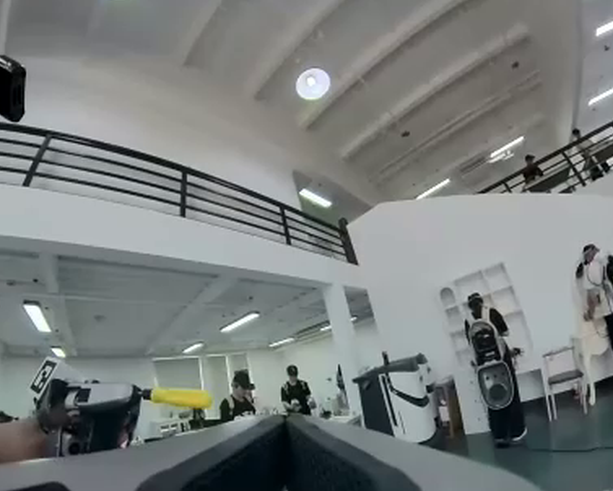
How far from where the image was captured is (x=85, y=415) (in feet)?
0.61

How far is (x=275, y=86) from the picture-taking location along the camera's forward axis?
15.628 ft

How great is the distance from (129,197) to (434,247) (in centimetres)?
390.1

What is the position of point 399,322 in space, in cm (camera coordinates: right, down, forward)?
(143.1, 113.4, 350.2)

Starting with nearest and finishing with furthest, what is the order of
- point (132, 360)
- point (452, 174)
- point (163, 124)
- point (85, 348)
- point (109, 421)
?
point (109, 421) → point (163, 124) → point (85, 348) → point (132, 360) → point (452, 174)

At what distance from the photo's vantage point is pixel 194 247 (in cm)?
216.9

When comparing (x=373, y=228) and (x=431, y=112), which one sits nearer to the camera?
(x=373, y=228)

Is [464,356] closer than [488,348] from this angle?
No

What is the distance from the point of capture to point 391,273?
3.82 meters

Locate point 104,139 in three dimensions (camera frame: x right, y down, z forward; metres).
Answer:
(-2.278, -1.353, 2.317)

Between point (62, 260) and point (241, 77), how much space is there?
4.36m

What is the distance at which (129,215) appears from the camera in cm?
183.6

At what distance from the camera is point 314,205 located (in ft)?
22.69

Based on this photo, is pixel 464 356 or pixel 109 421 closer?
pixel 109 421

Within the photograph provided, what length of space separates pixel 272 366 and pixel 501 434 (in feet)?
19.75

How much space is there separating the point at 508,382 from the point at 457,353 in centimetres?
104.0

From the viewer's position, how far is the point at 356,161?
690.3cm

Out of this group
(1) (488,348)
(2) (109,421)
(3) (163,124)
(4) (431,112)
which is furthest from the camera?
(4) (431,112)

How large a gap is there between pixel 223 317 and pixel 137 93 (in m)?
4.03

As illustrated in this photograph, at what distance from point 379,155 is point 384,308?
15.606 ft

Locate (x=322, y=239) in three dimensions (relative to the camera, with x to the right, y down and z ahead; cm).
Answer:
(27.4, -9.9, 415.3)

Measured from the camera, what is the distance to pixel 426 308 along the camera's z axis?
3252 millimetres

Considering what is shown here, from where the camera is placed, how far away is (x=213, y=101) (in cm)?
399.0
